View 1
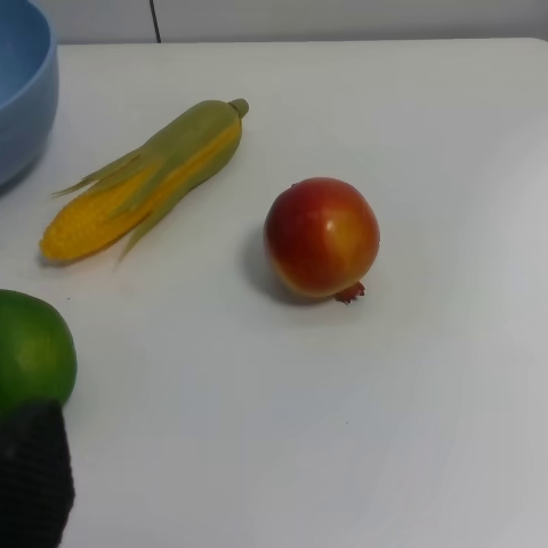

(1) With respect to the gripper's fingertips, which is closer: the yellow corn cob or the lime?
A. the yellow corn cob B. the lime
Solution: B
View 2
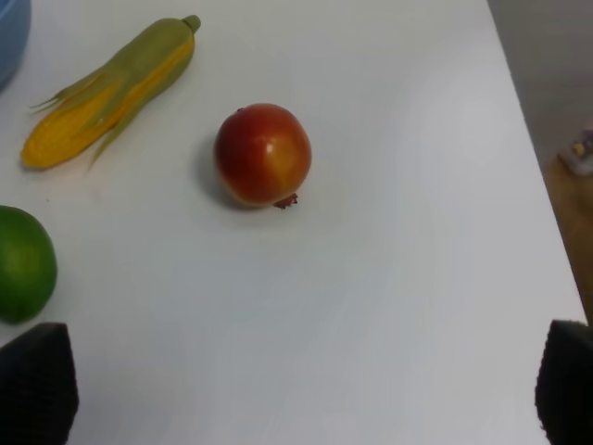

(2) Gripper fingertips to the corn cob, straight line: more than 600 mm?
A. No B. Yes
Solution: A
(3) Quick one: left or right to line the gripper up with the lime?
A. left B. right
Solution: A
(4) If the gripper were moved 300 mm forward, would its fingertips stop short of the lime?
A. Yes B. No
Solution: B
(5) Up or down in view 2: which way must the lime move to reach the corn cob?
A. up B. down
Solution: A
